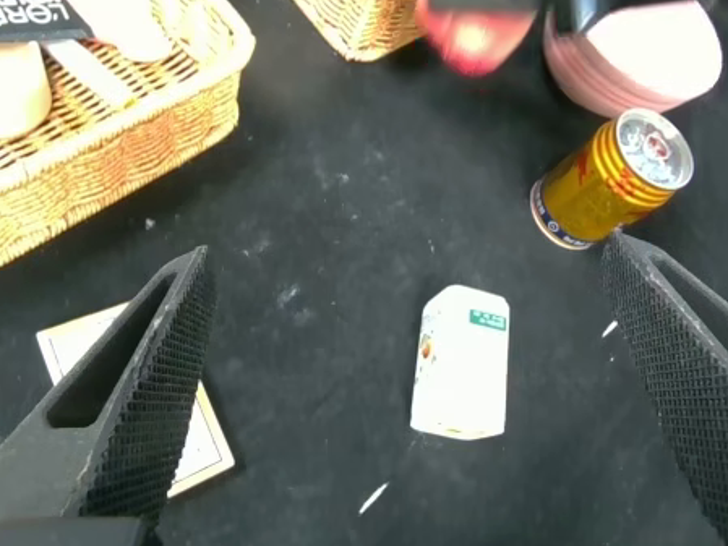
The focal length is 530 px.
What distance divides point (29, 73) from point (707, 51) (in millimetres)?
474

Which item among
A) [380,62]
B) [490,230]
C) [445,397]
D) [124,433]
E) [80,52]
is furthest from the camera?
[380,62]

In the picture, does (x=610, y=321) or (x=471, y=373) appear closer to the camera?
(x=471, y=373)

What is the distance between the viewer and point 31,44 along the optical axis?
268 millimetres

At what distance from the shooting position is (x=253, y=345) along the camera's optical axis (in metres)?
0.30

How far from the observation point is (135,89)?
0.32 m

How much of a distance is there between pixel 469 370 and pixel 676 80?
0.973 feet

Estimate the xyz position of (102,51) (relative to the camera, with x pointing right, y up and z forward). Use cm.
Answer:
(-15.9, 13.5, 31.8)

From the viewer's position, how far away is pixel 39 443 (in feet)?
0.24

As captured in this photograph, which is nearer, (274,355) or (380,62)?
(274,355)

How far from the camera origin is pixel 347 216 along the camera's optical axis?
1.132 ft

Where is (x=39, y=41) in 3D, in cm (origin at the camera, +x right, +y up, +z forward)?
(-16.6, 11.9, 26.7)

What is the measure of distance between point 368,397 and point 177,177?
0.574 ft

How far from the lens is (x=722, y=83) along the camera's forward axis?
53.8cm

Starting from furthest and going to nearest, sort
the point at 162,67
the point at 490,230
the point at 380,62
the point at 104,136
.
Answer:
the point at 380,62 > the point at 490,230 > the point at 162,67 > the point at 104,136

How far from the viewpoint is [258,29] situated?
37.7cm

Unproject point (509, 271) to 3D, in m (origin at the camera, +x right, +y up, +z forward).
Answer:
(0.103, 0.001, 0.370)

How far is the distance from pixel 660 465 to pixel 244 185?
33.1cm

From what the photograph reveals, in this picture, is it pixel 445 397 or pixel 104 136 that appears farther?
pixel 445 397

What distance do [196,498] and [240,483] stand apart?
2.2cm

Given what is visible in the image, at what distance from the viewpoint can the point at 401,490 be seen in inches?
11.46

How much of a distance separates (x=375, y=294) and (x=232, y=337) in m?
0.09

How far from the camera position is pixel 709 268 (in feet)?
1.43
